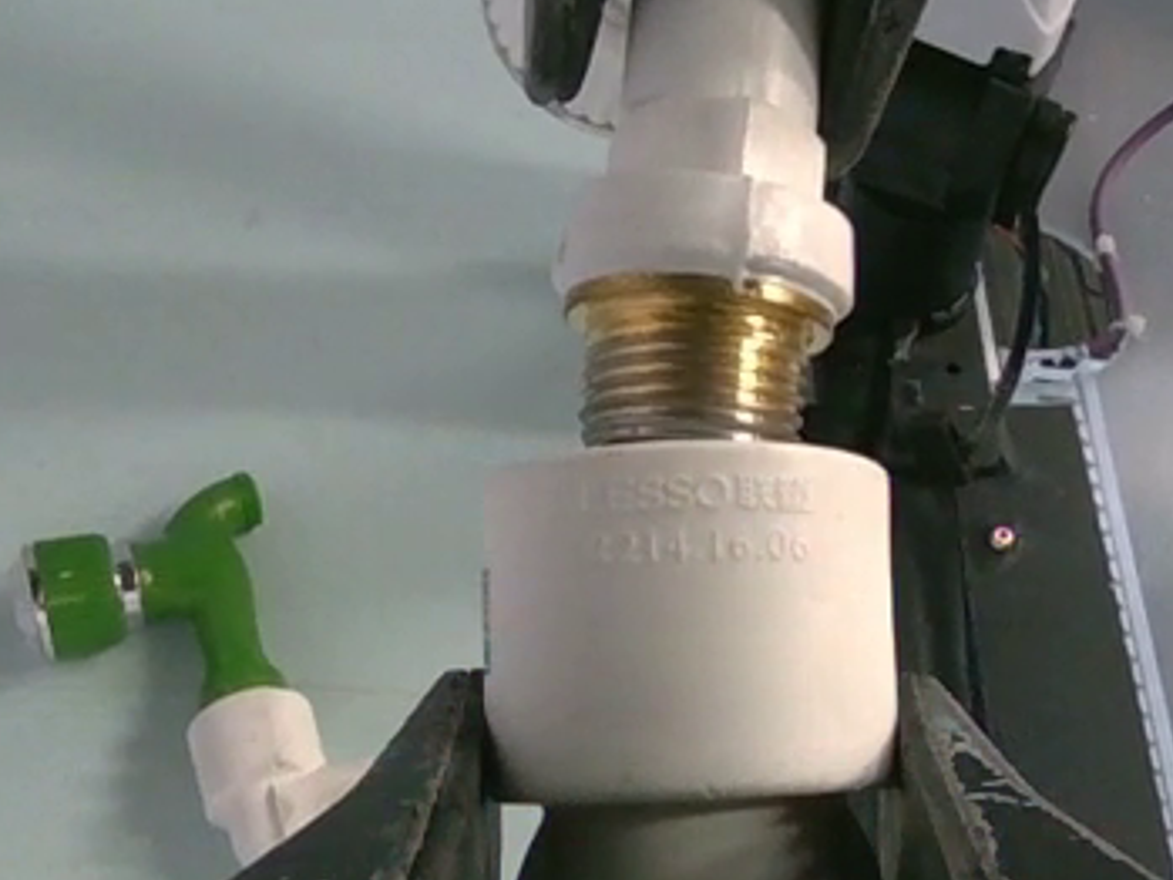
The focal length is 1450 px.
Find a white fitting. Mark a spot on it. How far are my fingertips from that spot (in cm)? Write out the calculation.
Where the fingertips would meet: at (712, 699), depth ≈ 14.9 cm
White fitting: at (690, 576), depth ≈ 11.7 cm
Ahead = object depth - fingertip depth = 11.7 - 14.9 = -3.2 cm
Right of the fingertips ≈ -0.1 cm
Down from the fingertips ≈ -1.4 cm
Straight-line distance = sqrt(ahead^2 + right^2 + down^2) = sqrt((-3.2)^2 + (-0.1)^2 + (-1.4)^2) = 3.5 cm
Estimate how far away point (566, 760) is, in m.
0.117
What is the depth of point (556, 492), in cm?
12.1
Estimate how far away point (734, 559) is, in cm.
11.8
